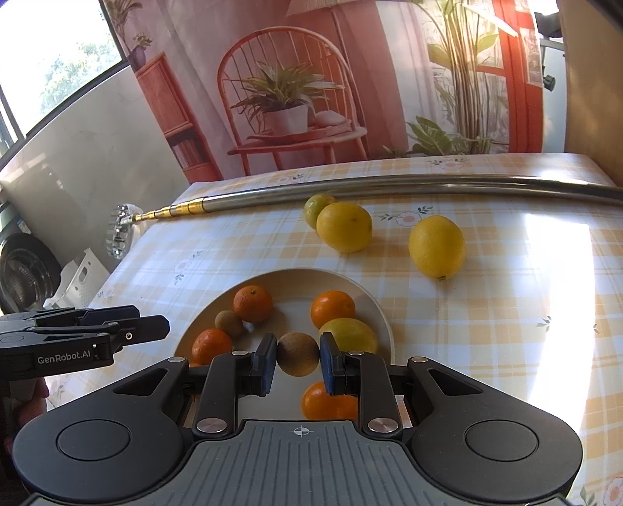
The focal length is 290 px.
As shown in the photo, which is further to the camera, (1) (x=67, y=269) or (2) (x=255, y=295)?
(1) (x=67, y=269)

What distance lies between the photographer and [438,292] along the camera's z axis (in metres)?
0.25

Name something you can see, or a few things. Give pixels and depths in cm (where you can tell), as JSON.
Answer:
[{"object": "checked tablecloth", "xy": [506, 311], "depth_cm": 20.4}, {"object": "yellow-green fruit", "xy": [352, 335], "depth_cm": 19.4}, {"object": "greenish lemon", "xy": [317, 205]}, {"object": "long metal pole", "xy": [389, 189], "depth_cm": 36.3}, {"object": "small brown fruit", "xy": [297, 358], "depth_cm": 12.3}, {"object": "bowl", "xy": [384, 323], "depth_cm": 21.4}]

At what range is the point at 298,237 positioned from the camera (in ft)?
1.22

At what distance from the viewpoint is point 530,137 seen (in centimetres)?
49.7

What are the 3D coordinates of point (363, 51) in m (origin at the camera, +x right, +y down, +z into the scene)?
(0.159, -0.536, 0.545)

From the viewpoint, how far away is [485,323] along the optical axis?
0.678 feet

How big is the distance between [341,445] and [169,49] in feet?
3.44

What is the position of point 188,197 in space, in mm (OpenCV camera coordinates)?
(-255, -172, 624)

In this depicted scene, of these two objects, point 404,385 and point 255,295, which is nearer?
point 404,385

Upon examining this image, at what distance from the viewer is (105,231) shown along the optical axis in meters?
1.22

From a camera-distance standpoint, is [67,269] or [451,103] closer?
[451,103]

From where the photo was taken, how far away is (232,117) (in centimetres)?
81.1

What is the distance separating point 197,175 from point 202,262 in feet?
2.53

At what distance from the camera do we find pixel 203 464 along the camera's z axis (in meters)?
0.04

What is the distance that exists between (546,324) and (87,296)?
1331mm

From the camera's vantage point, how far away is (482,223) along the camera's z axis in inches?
11.26

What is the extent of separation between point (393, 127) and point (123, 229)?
75.3cm
